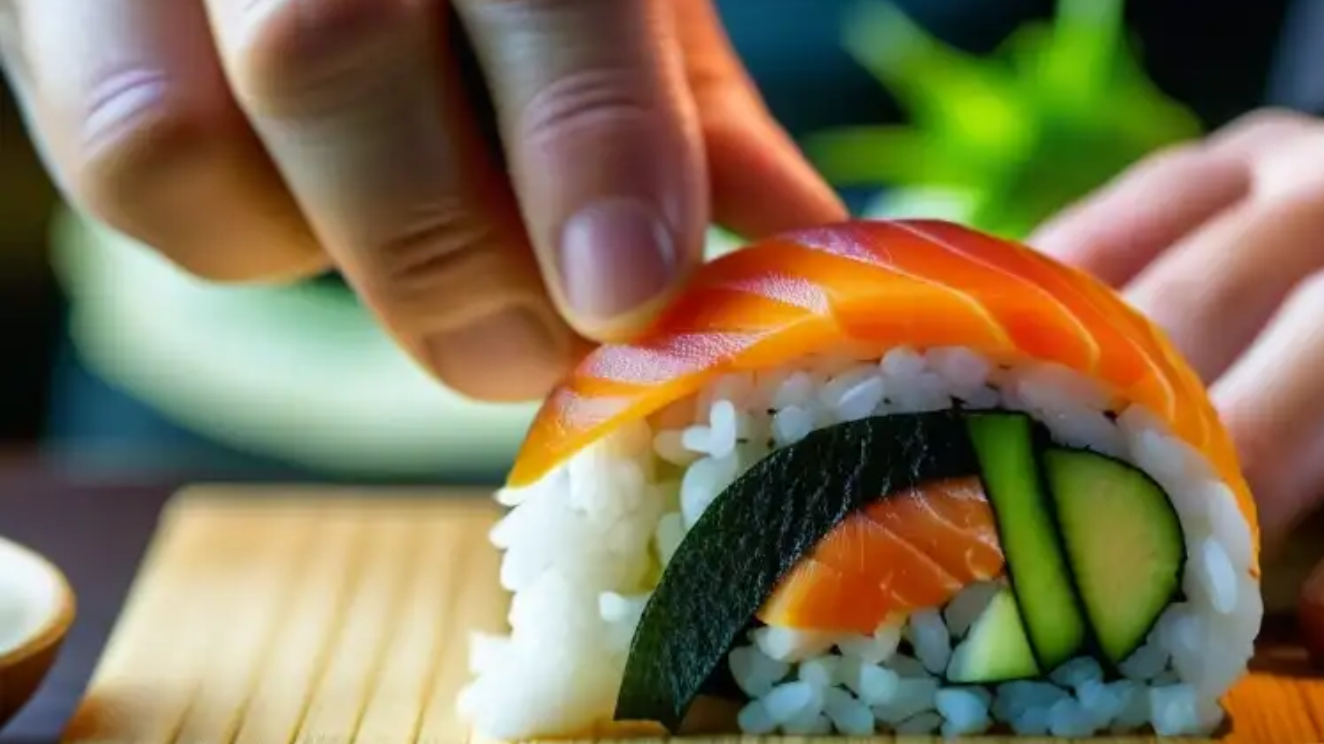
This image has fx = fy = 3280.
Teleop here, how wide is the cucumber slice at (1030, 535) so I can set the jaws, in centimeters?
0.6 centimeters.
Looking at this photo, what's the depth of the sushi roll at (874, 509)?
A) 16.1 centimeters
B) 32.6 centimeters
B)
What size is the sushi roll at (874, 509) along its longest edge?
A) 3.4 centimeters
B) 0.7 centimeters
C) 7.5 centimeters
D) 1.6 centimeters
C)
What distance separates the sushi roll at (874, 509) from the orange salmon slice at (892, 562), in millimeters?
6 millimeters.
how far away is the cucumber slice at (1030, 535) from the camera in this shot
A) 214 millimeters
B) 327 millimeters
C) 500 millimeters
B)
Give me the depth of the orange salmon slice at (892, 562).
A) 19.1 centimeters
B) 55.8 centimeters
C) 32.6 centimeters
C)
